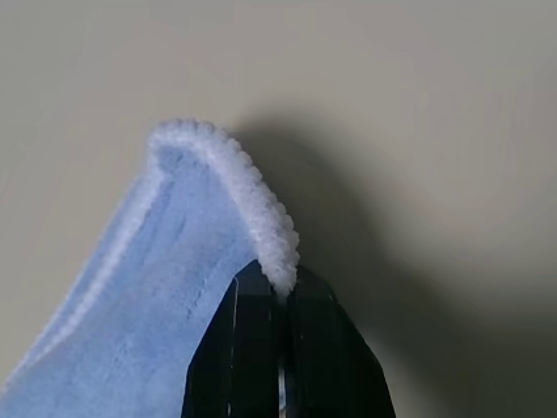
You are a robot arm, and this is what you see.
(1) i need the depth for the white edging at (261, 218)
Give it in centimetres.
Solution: Roughly 12.8 cm.
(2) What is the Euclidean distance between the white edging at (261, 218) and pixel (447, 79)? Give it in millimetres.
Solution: About 59 mm, straight-line.
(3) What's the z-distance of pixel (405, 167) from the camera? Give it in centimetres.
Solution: It's roughly 13.9 cm from the lens.
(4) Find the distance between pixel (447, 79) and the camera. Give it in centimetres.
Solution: Estimated at 13.8 cm.
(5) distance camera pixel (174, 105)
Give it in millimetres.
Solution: Close to 215 mm.
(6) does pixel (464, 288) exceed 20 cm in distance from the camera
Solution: no
